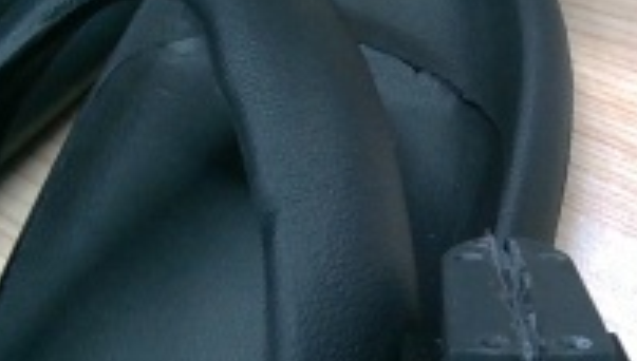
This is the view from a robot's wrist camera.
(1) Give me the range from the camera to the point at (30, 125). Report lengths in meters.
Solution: Approx. 0.201 metres
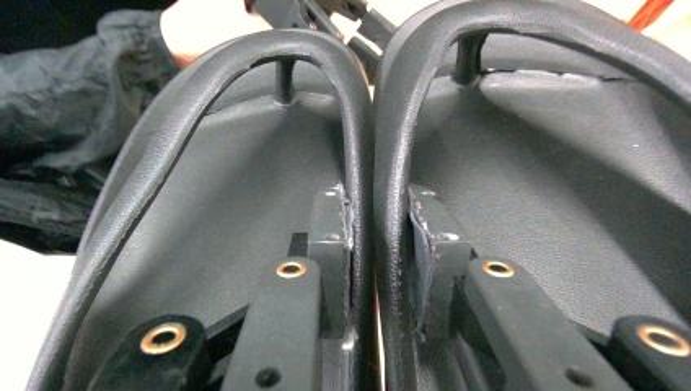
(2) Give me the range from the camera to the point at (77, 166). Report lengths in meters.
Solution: Approx. 0.352 metres
